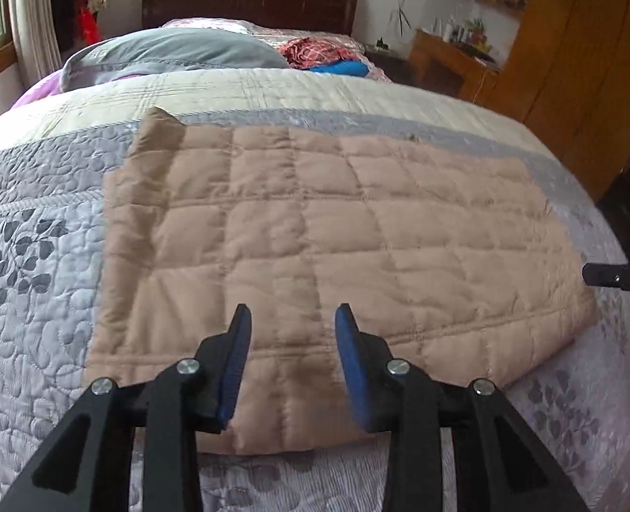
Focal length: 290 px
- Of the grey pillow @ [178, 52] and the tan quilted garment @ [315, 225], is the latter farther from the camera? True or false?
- false
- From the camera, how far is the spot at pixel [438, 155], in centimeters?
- 30.3 centimeters
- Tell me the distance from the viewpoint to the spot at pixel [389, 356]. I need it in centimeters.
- 8.9 centimeters
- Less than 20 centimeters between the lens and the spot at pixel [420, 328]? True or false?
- true
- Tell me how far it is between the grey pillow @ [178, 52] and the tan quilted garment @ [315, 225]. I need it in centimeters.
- 75.1 centimeters
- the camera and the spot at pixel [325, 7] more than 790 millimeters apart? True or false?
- true
